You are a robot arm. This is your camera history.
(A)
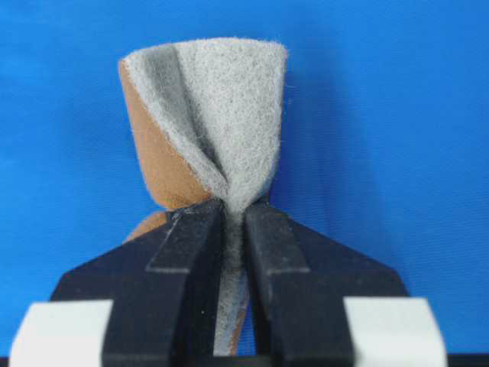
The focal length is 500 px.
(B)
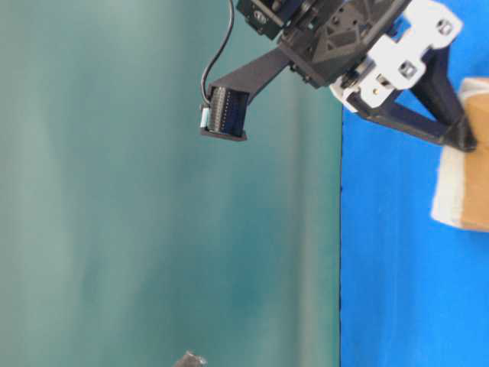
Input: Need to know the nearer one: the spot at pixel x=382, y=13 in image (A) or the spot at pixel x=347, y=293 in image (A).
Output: spot at pixel x=347, y=293 in image (A)
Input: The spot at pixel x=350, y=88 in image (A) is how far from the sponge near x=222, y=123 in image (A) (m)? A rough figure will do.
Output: 0.05
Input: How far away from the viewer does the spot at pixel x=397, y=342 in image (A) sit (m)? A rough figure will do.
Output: 0.07
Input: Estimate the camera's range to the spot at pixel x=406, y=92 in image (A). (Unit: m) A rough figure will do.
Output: 0.18
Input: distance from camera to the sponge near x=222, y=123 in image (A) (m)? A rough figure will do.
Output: 0.16
